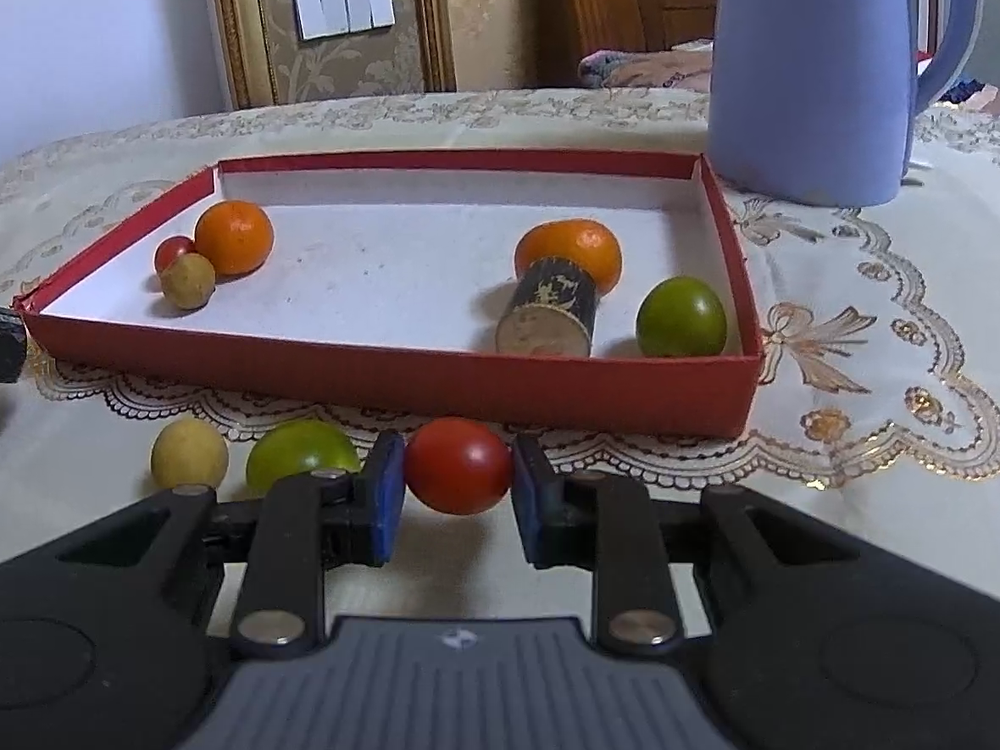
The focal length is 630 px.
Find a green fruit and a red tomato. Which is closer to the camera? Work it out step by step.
Green fruit: pixel (299, 452), depth ≈ 16.8 cm
Red tomato: pixel (458, 465), depth ≈ 13.1 cm
Depths: 13.1 < 16.8
Closer: red tomato
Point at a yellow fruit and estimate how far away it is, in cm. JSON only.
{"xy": [189, 452], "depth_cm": 18.6}
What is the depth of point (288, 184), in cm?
40.4
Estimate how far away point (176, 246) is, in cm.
32.4
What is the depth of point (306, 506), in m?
0.086
